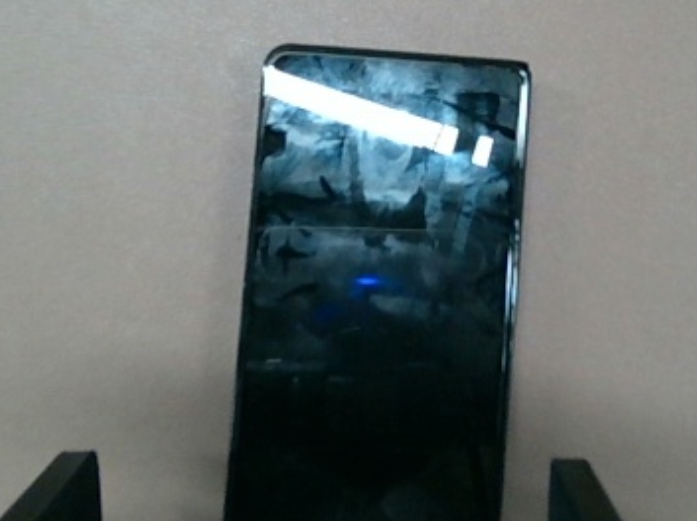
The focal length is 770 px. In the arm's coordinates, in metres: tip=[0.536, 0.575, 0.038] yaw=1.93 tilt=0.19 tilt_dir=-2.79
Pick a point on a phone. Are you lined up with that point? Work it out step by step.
Phone: at (378, 354)
Spot straight below the gripper: (338, 445)
Error right in the image ~ 0.011 m
Error up in the image ~ 0.023 m
Image right, in the arm's axes = (cos(yaw), sin(yaw)) = (cos(1.93), sin(1.93)) = (-0.352, 0.936)
Image up, in the arm's axes = (-sin(yaw), cos(yaw)) = (-0.936, -0.352)
Move = error right * image right + error up * image up = 0.011 * (-0.352, 0.936) + 0.023 * (-0.936, -0.352) = (-0.025, 0.002) m
Target = tip + move = (0.536, 0.575) + (-0.025, 0.002) = (0.511, 0.577) m
Length of the move = sqrt((-0.025)**2 + 0.002**2) = 0.025 m
Lined up (within 0.02 m)? 0.025 >= 0.02, so no
